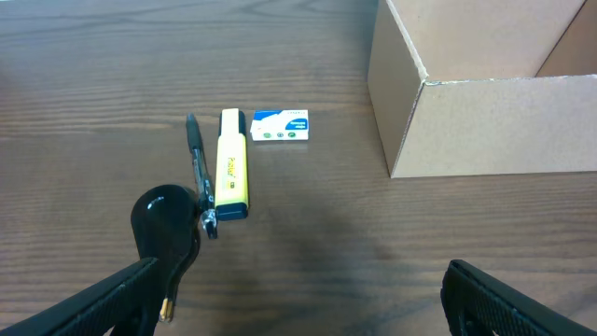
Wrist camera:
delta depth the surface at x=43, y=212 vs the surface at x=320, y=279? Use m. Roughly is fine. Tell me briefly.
About 0.04m.
